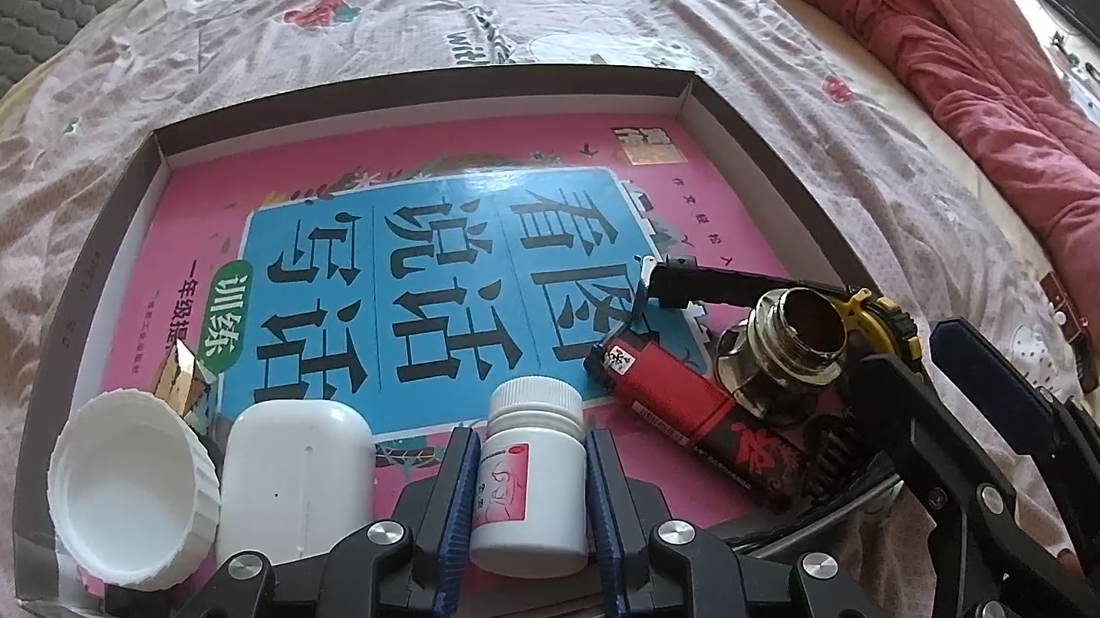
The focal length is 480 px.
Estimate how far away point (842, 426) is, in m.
0.118
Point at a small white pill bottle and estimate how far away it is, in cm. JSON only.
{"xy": [528, 516], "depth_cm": 9.4}
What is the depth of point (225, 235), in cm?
17.1
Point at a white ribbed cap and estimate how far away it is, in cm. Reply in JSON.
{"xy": [528, 402], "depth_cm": 11.5}
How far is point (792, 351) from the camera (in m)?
0.127
